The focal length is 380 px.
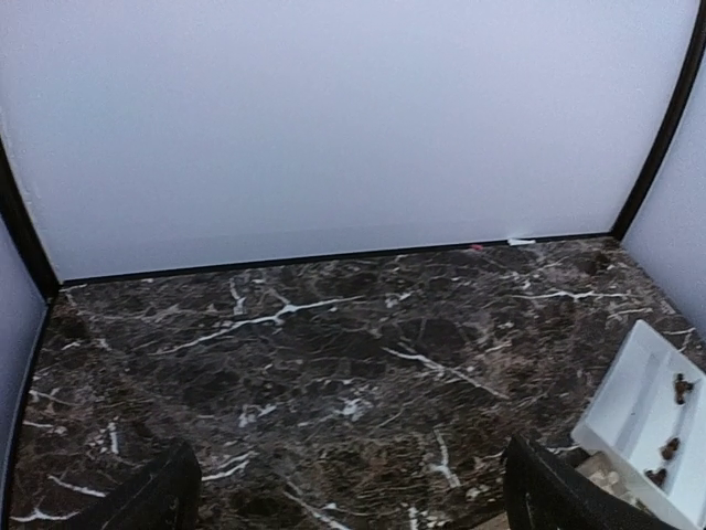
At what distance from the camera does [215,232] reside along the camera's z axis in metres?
0.529

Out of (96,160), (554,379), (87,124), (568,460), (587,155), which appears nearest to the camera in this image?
(568,460)

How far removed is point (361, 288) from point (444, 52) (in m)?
0.346

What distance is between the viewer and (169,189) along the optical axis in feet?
1.523

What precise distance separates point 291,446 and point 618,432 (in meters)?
0.411

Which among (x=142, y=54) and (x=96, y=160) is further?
(x=96, y=160)

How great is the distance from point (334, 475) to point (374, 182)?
39.1cm

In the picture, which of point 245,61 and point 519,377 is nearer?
point 245,61

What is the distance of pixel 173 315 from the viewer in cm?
46.5

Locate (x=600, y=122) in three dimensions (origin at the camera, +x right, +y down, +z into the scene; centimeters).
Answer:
(48.2, -27.0, 56.0)

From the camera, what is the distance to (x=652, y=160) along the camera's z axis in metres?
0.640

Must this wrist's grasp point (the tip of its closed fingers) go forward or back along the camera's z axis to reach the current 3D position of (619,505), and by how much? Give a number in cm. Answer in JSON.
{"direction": "back", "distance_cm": 4.2}

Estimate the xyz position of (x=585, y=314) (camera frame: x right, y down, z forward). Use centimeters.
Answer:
(39.7, 7.8, 53.2)

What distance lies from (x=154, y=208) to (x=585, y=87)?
27.96 inches

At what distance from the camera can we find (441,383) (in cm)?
42.6

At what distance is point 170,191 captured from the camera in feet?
1.533

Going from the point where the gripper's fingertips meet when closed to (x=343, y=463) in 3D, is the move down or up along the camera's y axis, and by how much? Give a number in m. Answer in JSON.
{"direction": "down", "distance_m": 0.143}

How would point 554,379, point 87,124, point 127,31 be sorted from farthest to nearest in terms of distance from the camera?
1. point 554,379
2. point 87,124
3. point 127,31

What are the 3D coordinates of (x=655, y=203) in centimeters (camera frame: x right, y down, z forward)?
(73.2, -14.7, 66.8)

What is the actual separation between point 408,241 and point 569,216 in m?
0.383

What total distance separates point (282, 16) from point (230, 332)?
38.5 centimetres

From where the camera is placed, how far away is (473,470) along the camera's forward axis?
34.3 centimetres

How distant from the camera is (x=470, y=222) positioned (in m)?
0.641

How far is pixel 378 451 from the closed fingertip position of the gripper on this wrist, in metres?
0.300

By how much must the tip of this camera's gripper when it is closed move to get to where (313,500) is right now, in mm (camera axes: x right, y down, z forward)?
(-30, 168, 221)

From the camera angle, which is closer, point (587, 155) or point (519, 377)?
point (519, 377)

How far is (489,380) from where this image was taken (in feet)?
1.419
